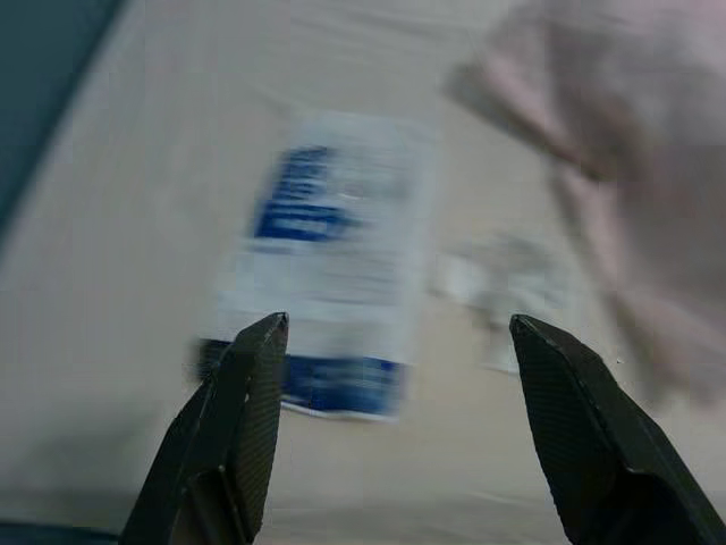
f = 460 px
depth of the crumpled tissue at <504, 284>
Reply in plain English.
=> In this image, the depth of the crumpled tissue at <504, 284> is roughly 38.0 centimetres.
The spot at pixel <403, 133> — depth? Reply in plain English.
=> The spot at pixel <403, 133> lies at roughly 49.9 centimetres from the camera.
What distance separates the spot at pixel <169, 143> from the camera? Reply in plain English.
=> Along the camera's viewing axis, the spot at pixel <169, 143> is 52.3 centimetres out.
What's the camera depth reading for the spot at pixel <543, 19>? Reply in plain English.
=> The camera sees the spot at pixel <543, 19> at a depth of 46.0 centimetres.
Can you tell how far the spot at pixel <456, 274> is from the camera? Reply in plain English.
=> From the viewpoint of this photo, the spot at pixel <456, 274> is 39.8 centimetres away.
Is the spot at pixel <140, 143> further back in the scene than the spot at pixel <18, 312>? Write 1 for yes and 0 for no.
=> 1
